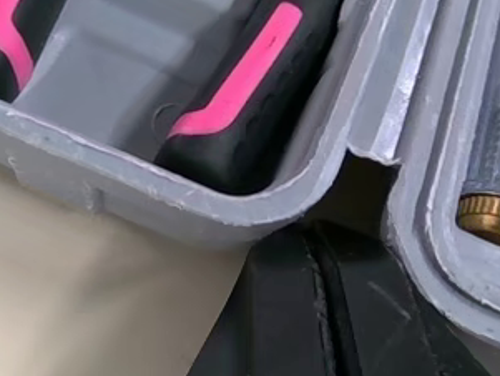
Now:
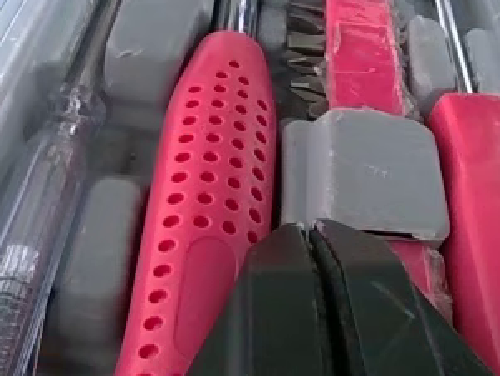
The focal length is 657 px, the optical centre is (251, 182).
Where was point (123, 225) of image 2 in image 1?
out of view
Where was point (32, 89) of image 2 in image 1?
out of view
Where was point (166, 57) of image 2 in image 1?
out of view
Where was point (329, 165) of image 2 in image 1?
out of view
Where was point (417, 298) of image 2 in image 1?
on the gripper
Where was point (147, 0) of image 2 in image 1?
out of view
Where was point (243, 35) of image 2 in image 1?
out of view
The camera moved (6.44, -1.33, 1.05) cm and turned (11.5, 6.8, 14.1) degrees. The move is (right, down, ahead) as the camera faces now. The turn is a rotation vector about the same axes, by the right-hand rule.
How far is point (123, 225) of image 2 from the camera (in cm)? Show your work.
Match in image 1: out of view, so can't triangulate
Estimated depth ≈ 10.7 cm
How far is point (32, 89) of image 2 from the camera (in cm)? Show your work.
Match in image 1: out of view, so can't triangulate
Estimated depth ≈ 12.0 cm
